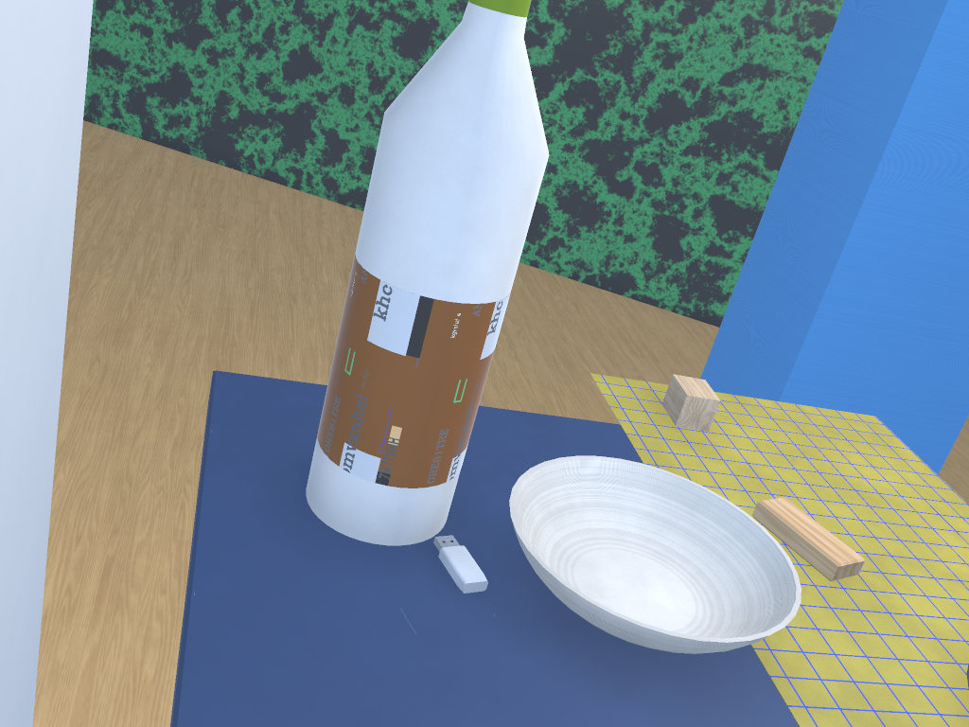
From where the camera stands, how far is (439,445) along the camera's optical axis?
1.807ft

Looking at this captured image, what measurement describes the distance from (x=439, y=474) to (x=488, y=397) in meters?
1.970

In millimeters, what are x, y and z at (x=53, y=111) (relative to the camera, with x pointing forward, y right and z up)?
(518, -226, 132)

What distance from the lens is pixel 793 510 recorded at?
70.2 centimetres

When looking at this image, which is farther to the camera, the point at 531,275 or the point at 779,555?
the point at 531,275

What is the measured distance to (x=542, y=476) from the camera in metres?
0.613

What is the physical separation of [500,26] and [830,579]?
0.417 metres

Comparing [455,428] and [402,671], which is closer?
[402,671]

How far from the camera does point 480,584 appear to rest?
1.807 ft

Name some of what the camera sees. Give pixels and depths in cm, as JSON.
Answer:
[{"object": "block", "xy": [808, 539], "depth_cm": 67.1}, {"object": "plug", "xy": [460, 565], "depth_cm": 55.8}]

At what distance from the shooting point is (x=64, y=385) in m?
2.076

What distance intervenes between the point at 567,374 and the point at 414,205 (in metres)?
2.316

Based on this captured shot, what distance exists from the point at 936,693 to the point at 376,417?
14.24 inches

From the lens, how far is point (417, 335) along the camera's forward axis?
20.28 inches

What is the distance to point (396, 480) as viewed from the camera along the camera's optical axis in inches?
21.73

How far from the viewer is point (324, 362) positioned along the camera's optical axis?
2477mm

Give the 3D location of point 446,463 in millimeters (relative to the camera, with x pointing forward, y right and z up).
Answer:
(562, -22, -57)

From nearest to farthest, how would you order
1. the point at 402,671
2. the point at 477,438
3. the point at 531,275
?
the point at 402,671, the point at 477,438, the point at 531,275
